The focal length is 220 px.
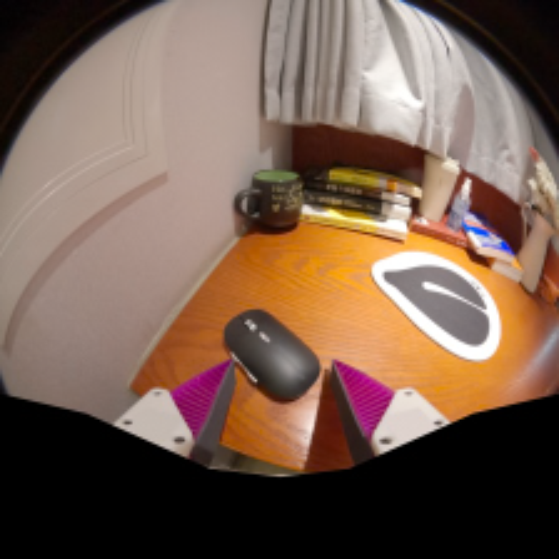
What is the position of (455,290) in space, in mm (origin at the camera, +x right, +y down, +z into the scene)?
(288, 20, 270)

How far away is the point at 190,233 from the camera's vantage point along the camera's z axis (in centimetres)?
25.2

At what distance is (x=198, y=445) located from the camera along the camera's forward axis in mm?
64

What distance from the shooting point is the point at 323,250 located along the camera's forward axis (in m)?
0.35

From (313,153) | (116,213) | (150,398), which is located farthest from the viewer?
(313,153)

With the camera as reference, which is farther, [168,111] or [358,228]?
[358,228]

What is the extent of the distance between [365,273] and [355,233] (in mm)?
115

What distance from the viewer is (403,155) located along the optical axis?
433 mm

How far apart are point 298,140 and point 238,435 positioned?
2.066 ft

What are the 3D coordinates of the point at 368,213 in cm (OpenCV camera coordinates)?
(17.7, -13.1, 40.0)

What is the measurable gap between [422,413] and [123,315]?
24.1 cm

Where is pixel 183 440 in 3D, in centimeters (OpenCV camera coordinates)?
(-3.9, 6.6, 6.3)

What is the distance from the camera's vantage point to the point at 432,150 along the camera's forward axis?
280 mm

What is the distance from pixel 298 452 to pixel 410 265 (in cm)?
31.8

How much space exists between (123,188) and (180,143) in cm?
8.8

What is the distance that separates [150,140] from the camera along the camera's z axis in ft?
0.47

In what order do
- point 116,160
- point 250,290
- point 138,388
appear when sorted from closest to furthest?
point 116,160 < point 138,388 < point 250,290

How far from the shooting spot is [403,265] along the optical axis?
31.6 centimetres

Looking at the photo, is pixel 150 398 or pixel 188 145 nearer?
pixel 150 398

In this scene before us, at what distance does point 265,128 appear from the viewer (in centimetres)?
35.6

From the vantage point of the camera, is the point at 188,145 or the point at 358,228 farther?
the point at 358,228

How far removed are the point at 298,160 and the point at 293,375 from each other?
0.56 meters

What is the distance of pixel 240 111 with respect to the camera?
26.0 centimetres
